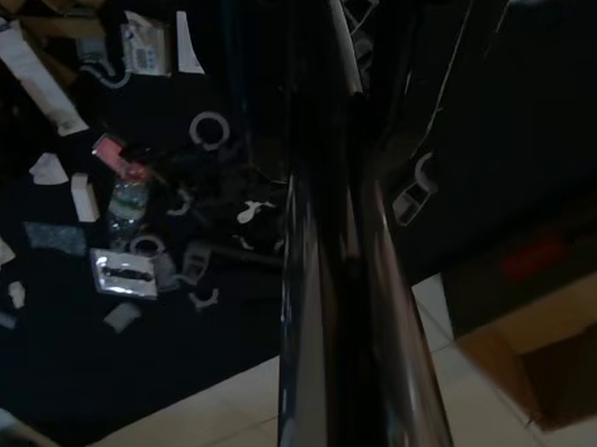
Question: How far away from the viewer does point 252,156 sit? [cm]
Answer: Roughly 8.8cm from the viewpoint.

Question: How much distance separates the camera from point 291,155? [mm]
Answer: Approximately 86mm.

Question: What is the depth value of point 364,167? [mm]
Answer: It's roughly 78mm from the lens.

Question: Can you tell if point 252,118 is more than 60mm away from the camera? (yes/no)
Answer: Yes

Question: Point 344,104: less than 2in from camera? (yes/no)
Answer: No

